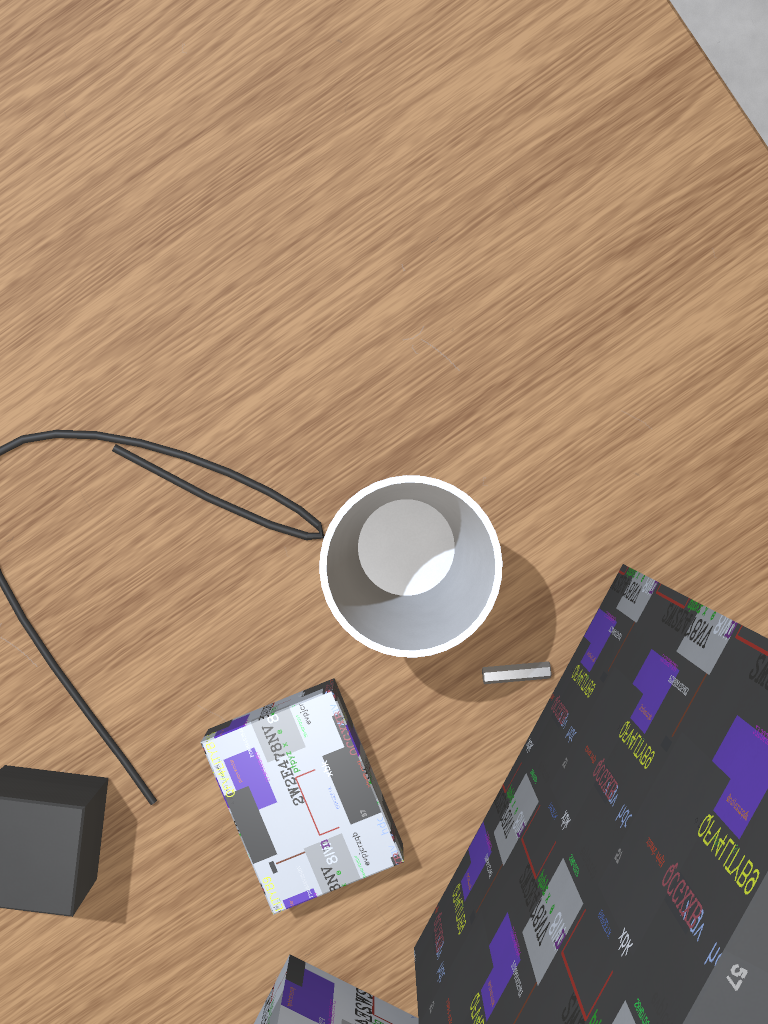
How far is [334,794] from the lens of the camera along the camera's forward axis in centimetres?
60.3

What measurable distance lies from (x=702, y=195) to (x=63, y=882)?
0.45 metres

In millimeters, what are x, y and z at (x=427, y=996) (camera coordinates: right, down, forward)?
(19, 216, 563)

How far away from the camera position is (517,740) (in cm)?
63.1

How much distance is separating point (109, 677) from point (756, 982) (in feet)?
1.28

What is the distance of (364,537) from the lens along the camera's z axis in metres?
0.62

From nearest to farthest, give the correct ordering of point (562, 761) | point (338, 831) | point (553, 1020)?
point (553, 1020)
point (562, 761)
point (338, 831)

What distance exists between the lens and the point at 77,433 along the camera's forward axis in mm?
618

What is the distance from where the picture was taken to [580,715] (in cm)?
55.7

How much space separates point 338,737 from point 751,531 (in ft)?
0.74

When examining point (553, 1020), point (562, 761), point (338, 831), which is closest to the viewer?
point (553, 1020)

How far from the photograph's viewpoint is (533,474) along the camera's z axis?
0.62 metres

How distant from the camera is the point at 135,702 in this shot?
0.63m

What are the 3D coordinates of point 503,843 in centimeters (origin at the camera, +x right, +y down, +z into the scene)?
(5.4, 15.0, 57.2)

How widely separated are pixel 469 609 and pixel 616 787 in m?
0.12

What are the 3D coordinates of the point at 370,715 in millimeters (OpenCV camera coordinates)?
(-7, 101, 631)

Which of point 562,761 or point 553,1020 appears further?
point 562,761

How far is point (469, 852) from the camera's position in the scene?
2.054 ft

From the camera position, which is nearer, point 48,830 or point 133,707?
point 48,830

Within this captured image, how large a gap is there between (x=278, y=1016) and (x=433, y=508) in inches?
9.65

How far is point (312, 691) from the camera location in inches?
24.24

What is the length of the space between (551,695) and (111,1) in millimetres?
401
